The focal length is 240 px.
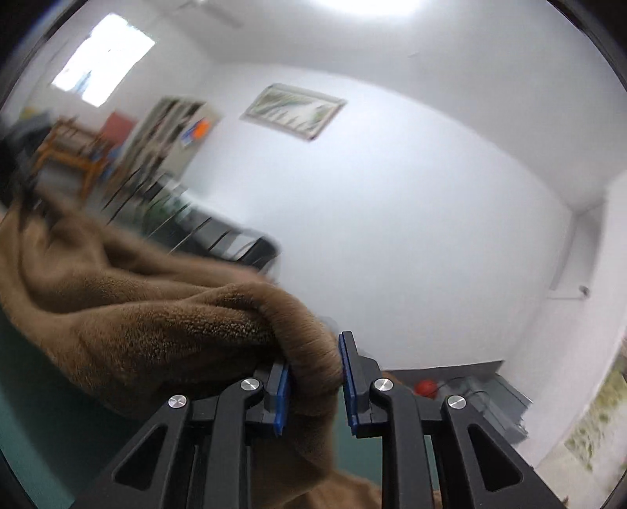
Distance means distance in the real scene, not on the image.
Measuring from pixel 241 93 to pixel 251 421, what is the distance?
3.896 metres

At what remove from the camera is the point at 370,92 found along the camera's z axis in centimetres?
217.2

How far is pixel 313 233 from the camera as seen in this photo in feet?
7.293

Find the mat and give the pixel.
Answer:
(39, 410)

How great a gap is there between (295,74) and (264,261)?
8.624 feet

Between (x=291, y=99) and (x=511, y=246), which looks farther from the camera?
(x=291, y=99)

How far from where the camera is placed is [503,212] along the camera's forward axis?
1.728 meters

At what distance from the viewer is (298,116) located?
238.7cm

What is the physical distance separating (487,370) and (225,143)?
152.30 inches

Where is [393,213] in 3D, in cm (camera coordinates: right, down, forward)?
(67.6, -55.1, 203.0)

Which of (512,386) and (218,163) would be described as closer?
(512,386)

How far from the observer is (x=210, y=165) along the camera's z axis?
8.760 ft

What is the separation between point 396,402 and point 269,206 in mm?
2480

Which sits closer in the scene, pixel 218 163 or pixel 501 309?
pixel 501 309

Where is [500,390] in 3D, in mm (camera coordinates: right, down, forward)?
(1535, 960, 1434)

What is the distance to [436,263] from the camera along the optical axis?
1894 mm

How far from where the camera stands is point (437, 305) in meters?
1.869

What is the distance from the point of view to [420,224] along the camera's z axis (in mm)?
1957
